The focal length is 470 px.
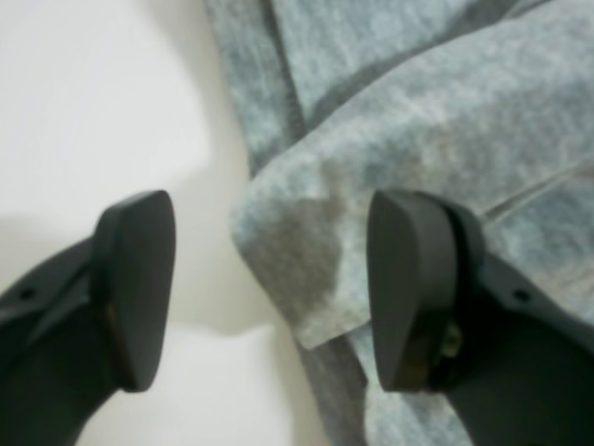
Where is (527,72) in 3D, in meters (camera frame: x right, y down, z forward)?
(0.058, -0.038, 0.123)

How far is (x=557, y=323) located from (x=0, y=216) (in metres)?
0.165

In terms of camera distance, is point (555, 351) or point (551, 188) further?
point (551, 188)

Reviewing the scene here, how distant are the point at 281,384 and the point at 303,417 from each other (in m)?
0.015

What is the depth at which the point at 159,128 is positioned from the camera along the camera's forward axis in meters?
0.155

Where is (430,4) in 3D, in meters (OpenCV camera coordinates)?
(0.039, -0.064, 0.144)

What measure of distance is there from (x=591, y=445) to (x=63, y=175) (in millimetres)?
157

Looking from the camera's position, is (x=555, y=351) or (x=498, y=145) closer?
(x=555, y=351)

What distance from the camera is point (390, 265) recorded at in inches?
3.60

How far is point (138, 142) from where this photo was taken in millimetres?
155

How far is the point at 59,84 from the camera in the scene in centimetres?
15.3

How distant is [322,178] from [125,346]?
6.7 cm

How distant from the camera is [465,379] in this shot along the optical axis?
0.085m

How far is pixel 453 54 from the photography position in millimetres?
129

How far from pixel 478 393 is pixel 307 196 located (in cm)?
6.6

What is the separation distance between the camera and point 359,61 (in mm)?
144

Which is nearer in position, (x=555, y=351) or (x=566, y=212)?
(x=555, y=351)

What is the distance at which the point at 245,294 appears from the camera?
16.0cm

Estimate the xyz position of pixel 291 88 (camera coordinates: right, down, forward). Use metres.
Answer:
(-0.002, -0.041, 0.147)

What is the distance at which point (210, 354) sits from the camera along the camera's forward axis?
16.2 centimetres

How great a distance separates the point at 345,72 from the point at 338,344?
85 millimetres
